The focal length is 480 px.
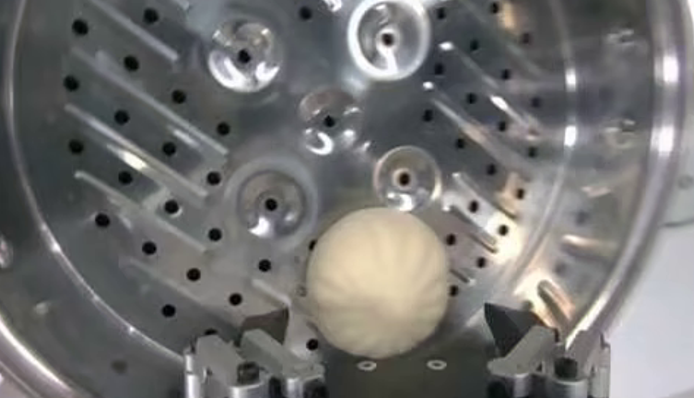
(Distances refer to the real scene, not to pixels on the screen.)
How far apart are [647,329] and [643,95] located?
0.374 metres

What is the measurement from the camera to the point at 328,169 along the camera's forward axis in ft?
0.812

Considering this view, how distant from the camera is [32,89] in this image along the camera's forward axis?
0.214 metres

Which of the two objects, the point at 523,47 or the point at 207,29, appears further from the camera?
the point at 523,47

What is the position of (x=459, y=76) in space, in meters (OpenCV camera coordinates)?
(0.059, -0.064, 0.254)

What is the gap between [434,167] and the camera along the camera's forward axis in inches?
10.09

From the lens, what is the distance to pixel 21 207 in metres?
0.211

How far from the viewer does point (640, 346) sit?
0.491 metres

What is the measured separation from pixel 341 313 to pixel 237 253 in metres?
0.063

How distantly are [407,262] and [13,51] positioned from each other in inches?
7.52

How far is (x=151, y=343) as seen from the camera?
0.788 ft

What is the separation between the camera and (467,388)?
0.486 feet

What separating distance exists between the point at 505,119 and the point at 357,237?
0.108m

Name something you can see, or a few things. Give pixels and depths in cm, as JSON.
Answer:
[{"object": "steamer", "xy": [160, 104], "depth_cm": 22.9}, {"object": "baozi", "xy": [375, 284], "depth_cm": 21.9}]

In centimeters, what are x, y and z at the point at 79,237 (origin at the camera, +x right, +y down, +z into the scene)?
(-12.5, 1.8, 23.0)

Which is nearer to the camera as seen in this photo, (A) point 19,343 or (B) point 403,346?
(A) point 19,343

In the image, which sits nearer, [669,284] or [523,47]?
[523,47]

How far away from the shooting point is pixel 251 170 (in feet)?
0.792
